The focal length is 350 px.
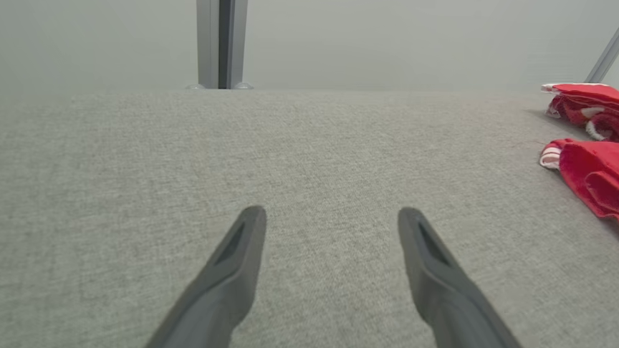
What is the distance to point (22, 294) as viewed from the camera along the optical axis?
11.8 centimetres

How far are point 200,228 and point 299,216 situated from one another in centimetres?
4.3

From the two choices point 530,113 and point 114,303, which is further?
point 530,113

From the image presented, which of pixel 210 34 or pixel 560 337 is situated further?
pixel 210 34

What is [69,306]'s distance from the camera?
0.381ft

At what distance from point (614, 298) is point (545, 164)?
0.375 feet

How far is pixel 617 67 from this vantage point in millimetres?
999

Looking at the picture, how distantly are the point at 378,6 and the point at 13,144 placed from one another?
23.24 inches

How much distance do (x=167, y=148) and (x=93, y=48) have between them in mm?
399

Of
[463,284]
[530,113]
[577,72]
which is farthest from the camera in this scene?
[577,72]

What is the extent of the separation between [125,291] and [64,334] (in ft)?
0.07

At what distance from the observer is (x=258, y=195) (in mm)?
171

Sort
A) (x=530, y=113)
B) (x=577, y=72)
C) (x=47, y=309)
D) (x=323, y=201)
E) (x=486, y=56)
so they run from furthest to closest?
(x=577, y=72) → (x=486, y=56) → (x=530, y=113) → (x=323, y=201) → (x=47, y=309)

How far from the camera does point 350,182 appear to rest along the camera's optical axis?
18.9 centimetres

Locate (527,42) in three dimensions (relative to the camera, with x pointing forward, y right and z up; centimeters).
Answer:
(82.8, 54.3, 32.9)

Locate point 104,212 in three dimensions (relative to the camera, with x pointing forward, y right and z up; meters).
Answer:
(0.151, -0.084, -0.016)

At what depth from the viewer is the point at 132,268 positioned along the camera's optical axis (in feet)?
0.43

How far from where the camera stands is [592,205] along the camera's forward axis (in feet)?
0.65

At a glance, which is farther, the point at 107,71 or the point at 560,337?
the point at 107,71

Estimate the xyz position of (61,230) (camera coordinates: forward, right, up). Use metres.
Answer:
(0.141, -0.095, -0.022)

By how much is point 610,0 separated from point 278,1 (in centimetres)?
92.1

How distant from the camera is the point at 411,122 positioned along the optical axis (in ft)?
0.89

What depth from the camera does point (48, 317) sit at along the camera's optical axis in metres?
0.11
